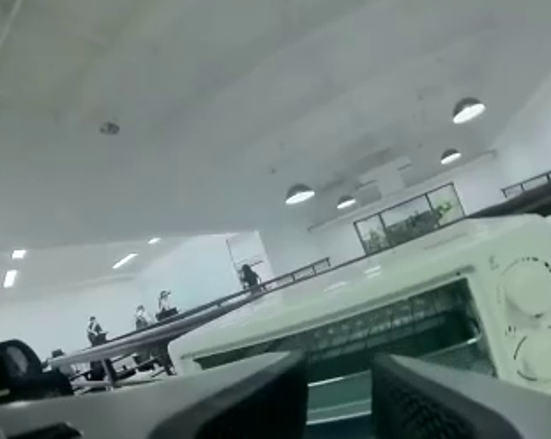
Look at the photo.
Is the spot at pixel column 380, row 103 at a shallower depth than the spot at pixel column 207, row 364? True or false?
False
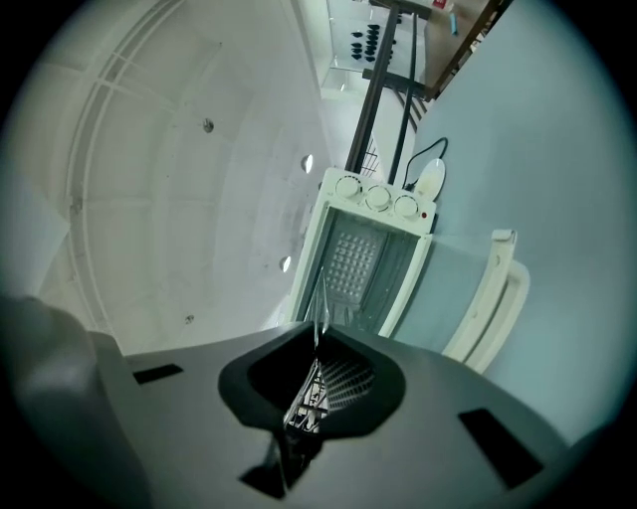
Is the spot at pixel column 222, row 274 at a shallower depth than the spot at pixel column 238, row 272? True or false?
True
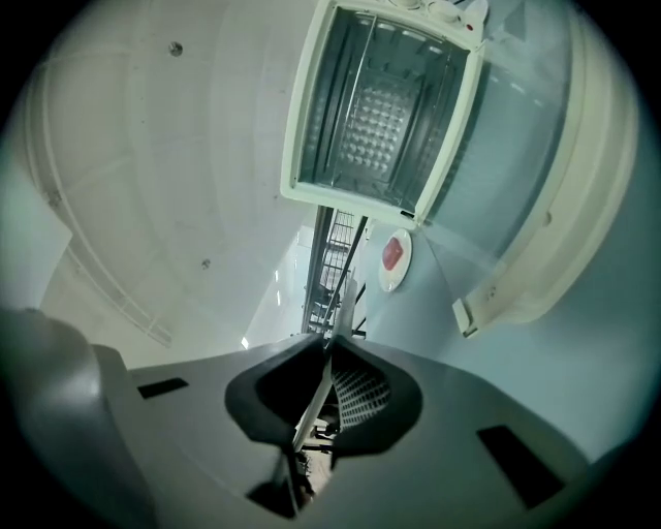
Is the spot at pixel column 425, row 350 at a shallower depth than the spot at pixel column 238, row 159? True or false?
True
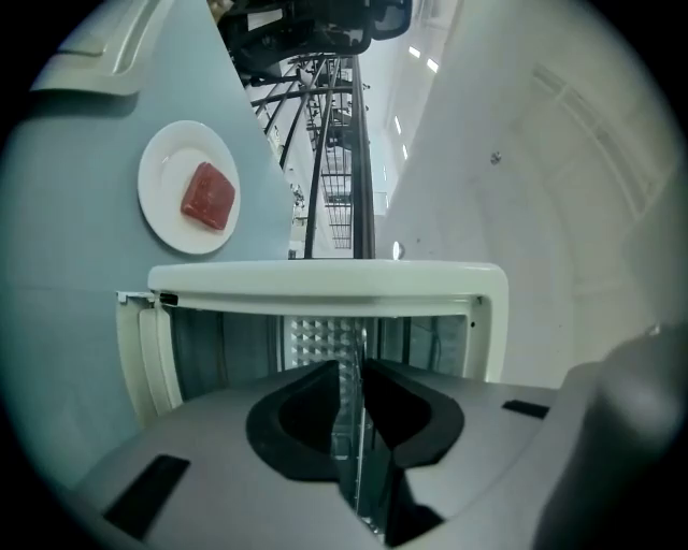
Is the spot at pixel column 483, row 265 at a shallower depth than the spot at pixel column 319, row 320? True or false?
True
